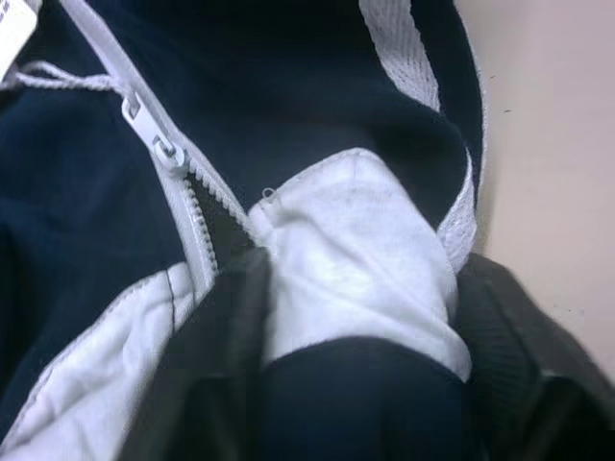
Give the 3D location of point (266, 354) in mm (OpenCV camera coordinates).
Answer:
(-8, 25, 77)

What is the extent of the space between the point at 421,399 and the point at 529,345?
0.02 metres

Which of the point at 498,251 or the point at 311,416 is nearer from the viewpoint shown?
the point at 311,416

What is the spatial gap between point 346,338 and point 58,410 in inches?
2.75

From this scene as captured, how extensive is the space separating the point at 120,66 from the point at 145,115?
0.03 metres

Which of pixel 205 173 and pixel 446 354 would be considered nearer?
pixel 446 354

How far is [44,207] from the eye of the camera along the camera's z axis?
0.394 ft

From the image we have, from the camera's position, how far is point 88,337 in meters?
0.10

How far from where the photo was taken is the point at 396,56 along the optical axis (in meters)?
0.11

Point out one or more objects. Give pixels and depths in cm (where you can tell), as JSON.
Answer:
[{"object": "cord", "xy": [58, 79]}, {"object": "zipper", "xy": [177, 187], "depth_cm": 10.7}, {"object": "slider", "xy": [155, 140], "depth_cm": 11.0}]

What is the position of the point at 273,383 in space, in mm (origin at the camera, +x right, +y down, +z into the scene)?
(-7, 29, 72)

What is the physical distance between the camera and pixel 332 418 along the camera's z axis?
0.07 m

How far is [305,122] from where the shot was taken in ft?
0.36

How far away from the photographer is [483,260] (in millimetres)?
87

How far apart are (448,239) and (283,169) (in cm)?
4.8

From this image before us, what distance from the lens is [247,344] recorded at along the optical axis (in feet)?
0.23

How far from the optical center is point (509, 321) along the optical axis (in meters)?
0.07
